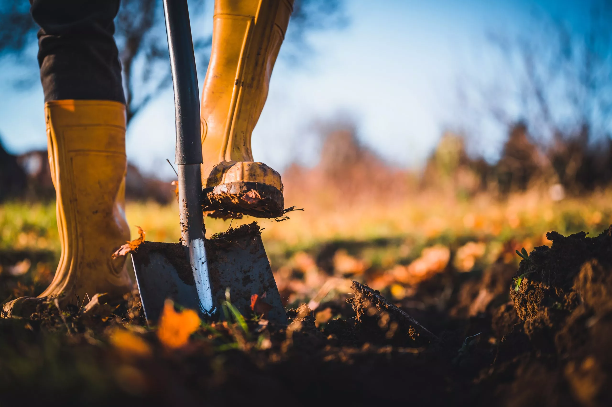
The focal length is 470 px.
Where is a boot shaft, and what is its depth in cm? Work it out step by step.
Pixel: (87, 194)
Opposite edges: (85, 100), (91, 295)
Size in the image = √((91 − 85)² + (295 − 100)²) = 195 px
Real size ≈ 35.0 cm
Depth = focal length × real size / size in the image = 470 × 35.0 / 195 = 84.4 cm
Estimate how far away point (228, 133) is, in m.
0.80
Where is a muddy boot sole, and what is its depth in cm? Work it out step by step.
Pixel: (243, 199)
Opposite edges: (202, 197), (284, 202)
Size in the image = √((284 − 202)² + (202 − 197)²) = 82 px
Real size ≈ 12.3 cm
Depth = focal length × real size / size in the image = 470 × 12.3 / 82 = 70.5 cm
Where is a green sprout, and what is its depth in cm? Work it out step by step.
Pixel: (522, 276)
Opposite edges: (517, 290), (524, 248)
Size in the image = √((524 − 517)² + (290 − 248)²) = 43 px
Real size ≈ 6.1 cm
Depth = focal length × real size / size in the image = 470 × 6.1 / 43 = 66.7 cm
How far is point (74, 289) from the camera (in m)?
0.80
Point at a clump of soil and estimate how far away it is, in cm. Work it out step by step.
Pixel: (385, 320)
Opposite edges: (351, 298), (425, 344)
Size in the image = √((425 − 351)² + (344 − 298)²) = 87 px
Real size ≈ 12.9 cm
Depth = focal length × real size / size in the image = 470 × 12.9 / 87 = 69.7 cm
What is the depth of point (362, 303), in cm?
71.1
